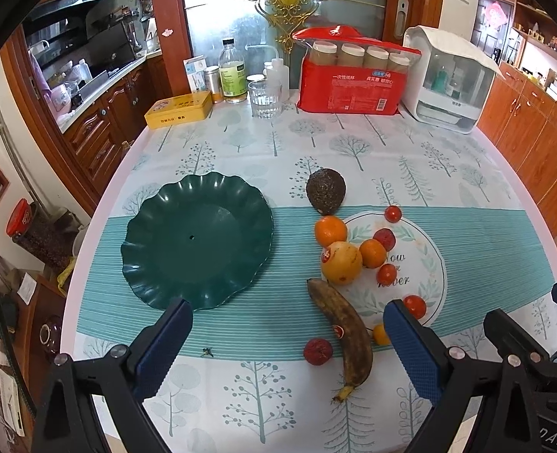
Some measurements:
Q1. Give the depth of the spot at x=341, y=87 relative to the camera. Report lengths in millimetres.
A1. 489

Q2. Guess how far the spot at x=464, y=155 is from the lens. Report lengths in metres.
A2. 0.477

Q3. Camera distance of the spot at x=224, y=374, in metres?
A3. 0.238

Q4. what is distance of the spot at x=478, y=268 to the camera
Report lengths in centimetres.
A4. 29.6

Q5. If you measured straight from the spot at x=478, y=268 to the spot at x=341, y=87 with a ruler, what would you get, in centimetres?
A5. 49.1

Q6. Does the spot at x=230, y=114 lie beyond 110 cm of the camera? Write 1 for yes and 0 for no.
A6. 0

